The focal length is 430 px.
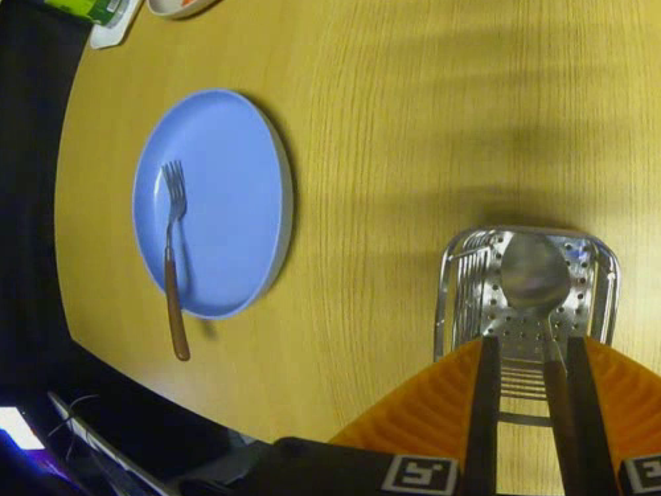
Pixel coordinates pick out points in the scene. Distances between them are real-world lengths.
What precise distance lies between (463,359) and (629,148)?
19.4 cm

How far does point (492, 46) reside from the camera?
0.830ft

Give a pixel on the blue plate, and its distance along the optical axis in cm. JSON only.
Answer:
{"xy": [239, 195], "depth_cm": 37.3}

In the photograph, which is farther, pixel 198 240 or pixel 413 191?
pixel 198 240

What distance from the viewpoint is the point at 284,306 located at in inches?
14.65

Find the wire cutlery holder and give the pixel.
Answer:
[471, 266]

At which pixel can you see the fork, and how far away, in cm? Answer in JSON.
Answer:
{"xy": [175, 310], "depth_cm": 37.9}

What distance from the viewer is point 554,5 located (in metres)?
0.225

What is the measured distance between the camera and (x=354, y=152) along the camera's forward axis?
0.319 metres

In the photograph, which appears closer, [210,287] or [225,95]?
[225,95]

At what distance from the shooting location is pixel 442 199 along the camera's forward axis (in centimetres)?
28.3

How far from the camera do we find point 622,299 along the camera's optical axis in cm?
22.5

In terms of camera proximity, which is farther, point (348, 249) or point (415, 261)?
point (348, 249)

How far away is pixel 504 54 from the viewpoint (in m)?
0.249

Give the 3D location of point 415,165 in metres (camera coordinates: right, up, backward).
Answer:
(0.058, 0.065, -0.292)

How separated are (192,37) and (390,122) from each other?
0.989ft

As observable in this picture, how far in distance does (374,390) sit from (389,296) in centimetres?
9.4

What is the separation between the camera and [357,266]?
32.6cm

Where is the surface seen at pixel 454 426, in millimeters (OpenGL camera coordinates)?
(25, -51, -97)

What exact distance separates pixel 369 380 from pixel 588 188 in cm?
23.6
